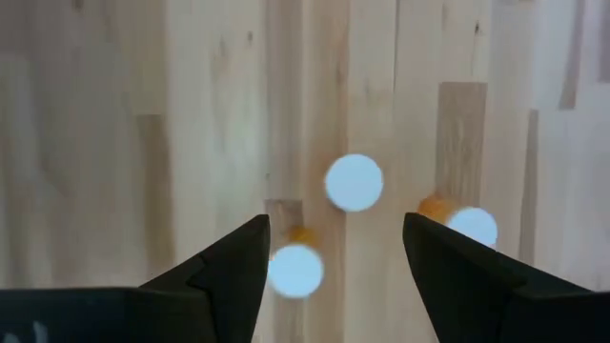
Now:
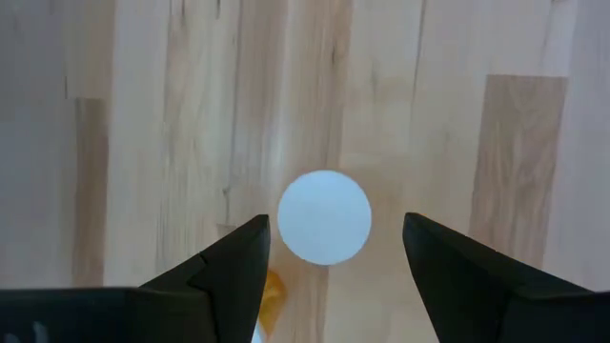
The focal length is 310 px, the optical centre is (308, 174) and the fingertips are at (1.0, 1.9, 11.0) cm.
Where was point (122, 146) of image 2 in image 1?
[182, 150]
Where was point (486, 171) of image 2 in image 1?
[442, 147]
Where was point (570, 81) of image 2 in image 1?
[489, 85]
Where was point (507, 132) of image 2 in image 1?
[454, 121]
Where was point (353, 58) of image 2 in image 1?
[351, 75]
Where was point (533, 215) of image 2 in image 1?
[472, 172]
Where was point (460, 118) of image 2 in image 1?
[424, 112]
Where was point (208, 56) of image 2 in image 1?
[245, 77]
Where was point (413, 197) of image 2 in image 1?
[398, 168]
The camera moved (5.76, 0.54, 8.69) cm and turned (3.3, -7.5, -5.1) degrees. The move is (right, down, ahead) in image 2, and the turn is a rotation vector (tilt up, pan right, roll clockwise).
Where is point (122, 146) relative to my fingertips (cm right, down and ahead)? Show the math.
In image 1: (182, 150)
Lens distortion: small
Without the rotation = (182, 150) rotated by (-3.3, 7.5, 5.1) degrees = (229, 160)
Disparity in x = 229 − 122 = 107 px
Pixels from centre = 229 − 308 = -79 px
Depth = (focal length × move right − pixels from centre × move ahead) ÷ disparity = (310 × 5.76 − (-79) × 8.69) ÷ 107 = (1785.6 − (-686.51)) ÷ 107 = 2472.11 ÷ 107 = 23.1 cm
Right of the camera ≈ -14.0 cm
Down from the camera ≈ -2.2 cm
Offset = (right, down, depth) − fingertips = (-14.0, -2.2, 23.1) − (1.0, 1.9, 11.0) = (-15.0, -4.1, 12.1) cm
Between the fingers? no
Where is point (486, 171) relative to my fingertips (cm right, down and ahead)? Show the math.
In image 1: (442, 147)
Lens distortion: small
Without the rotation = (442, 147) rotated by (-3.3, 7.5, 5.1) degrees = (494, 178)
Disparity in x = 494 − 486 = 8 px, too small to triangulate
Depth ≈ 19.4 cm
Right of the camera ≈ 11.3 cm
Down from the camera ≈ -0.2 cm
Offset = (right, down, depth) − fingertips = (11.3, -0.2, 19.4) − (1.0, 1.9, 11.0) = (10.3, -2.1, 8.4) cm
Between the fingers? no
